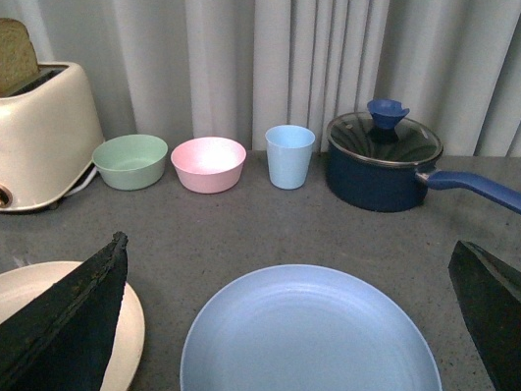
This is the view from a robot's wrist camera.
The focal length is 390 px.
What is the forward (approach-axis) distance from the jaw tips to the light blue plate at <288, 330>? About 0.177 m
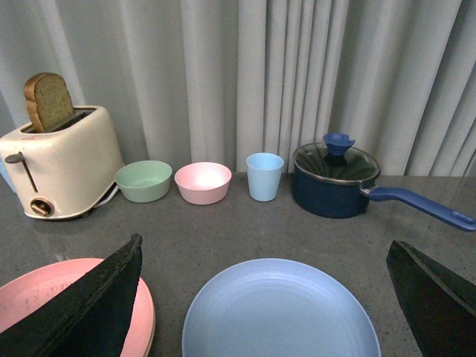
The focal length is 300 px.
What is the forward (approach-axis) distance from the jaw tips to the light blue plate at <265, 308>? About 0.177 m
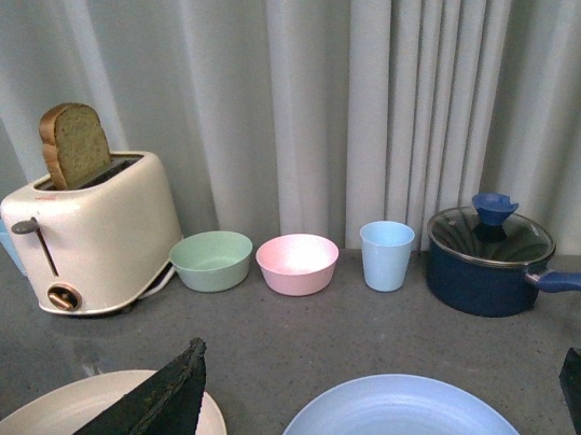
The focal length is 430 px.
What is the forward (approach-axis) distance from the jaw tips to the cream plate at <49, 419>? About 0.190 m
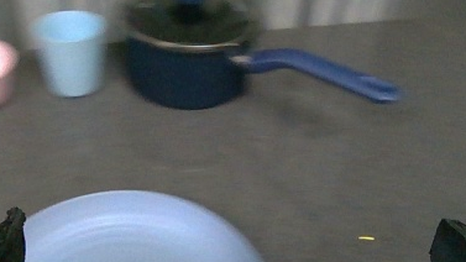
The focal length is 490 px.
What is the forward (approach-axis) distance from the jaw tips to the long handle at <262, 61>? About 0.409 m
